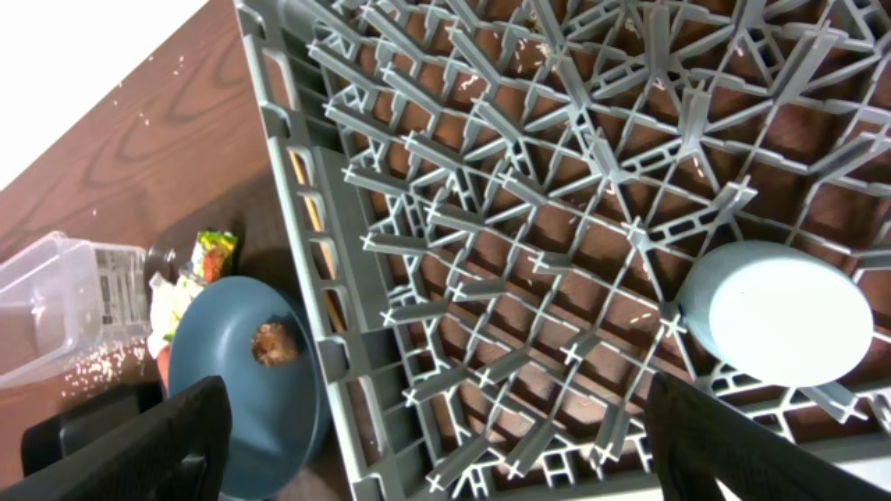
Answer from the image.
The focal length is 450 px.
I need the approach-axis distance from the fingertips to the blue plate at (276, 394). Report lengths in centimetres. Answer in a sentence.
Along the tool axis, the blue plate at (276, 394) sits beyond the tool tip by 27.7 cm.
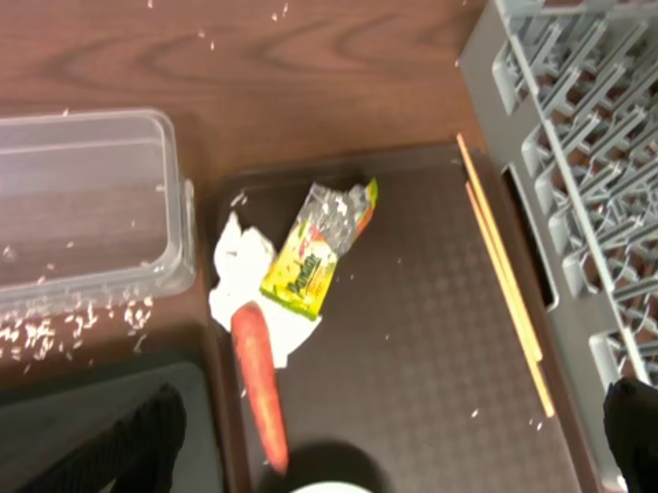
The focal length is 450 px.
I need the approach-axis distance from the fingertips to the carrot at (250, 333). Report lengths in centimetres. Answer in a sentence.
Along the tool axis, the carrot at (250, 333) sits beyond the tool tip by 22.1 cm.
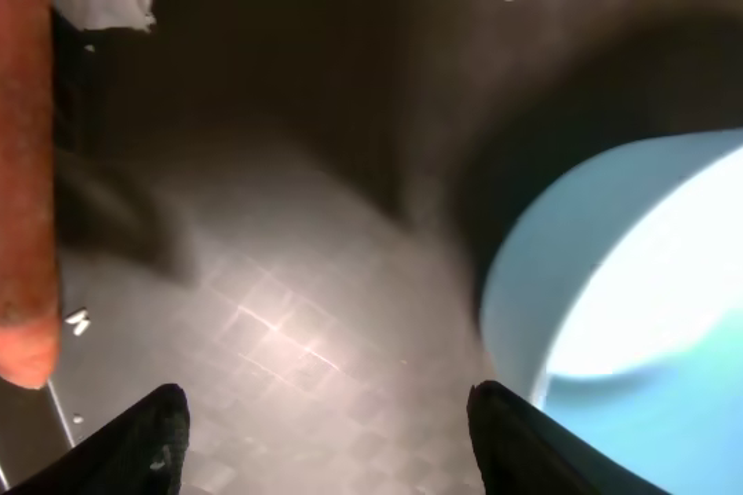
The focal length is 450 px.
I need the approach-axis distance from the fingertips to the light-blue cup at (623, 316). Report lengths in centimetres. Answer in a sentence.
Along the tool axis, the light-blue cup at (623, 316) sits beyond the tool tip by 6.0 cm.
